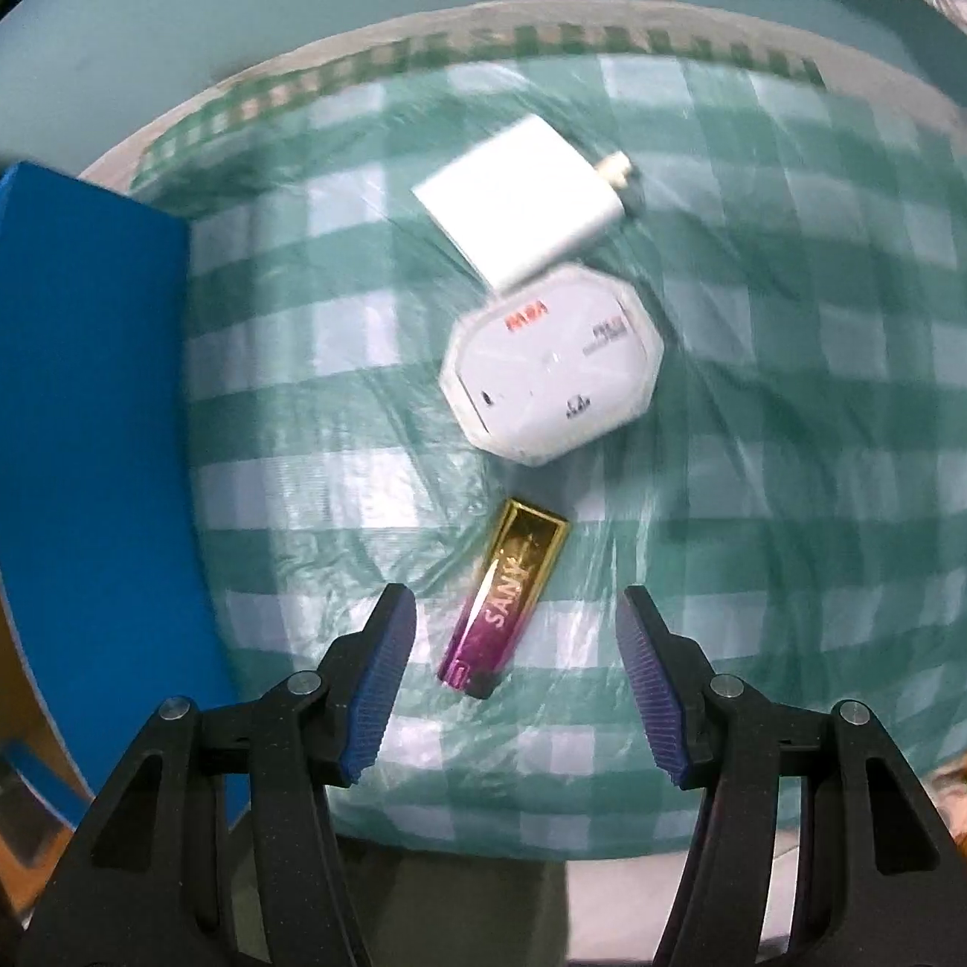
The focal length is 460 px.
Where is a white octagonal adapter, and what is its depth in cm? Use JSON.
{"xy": [553, 369], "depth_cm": 13.4}
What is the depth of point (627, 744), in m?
0.17
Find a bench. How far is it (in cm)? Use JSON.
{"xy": [831, 447], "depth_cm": 14.6}
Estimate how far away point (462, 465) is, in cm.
16.2
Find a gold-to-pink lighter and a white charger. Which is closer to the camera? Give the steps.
Gold-to-pink lighter: pixel (506, 599), depth ~ 15.8 cm
White charger: pixel (515, 201), depth ~ 12.1 cm
Depths: 12.1 < 15.8
Closer to the camera: white charger
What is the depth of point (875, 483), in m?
0.14
